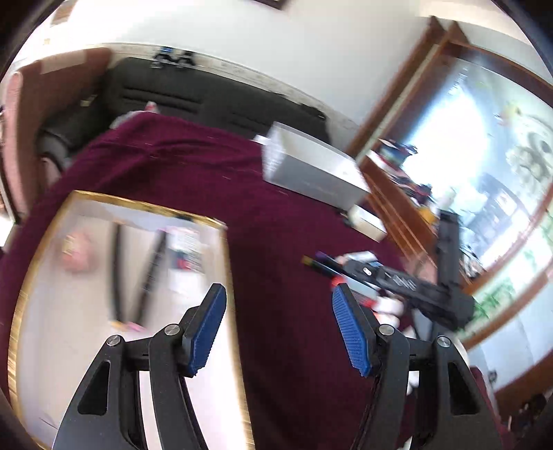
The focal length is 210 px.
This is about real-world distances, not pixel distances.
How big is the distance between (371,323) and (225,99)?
1.490 meters

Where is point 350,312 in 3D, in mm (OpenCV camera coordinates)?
(33, 36, 87)

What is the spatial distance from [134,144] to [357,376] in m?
0.618

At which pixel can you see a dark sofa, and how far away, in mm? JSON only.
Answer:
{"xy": [194, 93], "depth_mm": 1080}

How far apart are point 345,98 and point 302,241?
1707 mm

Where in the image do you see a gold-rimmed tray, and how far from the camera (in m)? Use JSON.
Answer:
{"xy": [221, 263], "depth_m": 0.248}

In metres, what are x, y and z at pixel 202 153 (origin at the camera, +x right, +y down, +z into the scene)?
(-0.184, -0.194, 0.468)

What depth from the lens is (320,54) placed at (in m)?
1.189

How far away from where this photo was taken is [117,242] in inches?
8.39

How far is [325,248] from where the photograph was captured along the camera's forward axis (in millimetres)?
443

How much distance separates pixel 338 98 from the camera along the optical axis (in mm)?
1507

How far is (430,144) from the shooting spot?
3.738 ft

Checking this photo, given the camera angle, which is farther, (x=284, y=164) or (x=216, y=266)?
(x=284, y=164)

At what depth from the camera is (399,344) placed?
0.062 meters

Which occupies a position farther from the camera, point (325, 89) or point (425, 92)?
point (325, 89)

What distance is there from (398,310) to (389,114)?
163.3 centimetres

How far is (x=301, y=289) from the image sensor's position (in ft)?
1.084

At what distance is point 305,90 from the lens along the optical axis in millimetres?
1437

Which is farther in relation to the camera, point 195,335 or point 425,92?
point 425,92
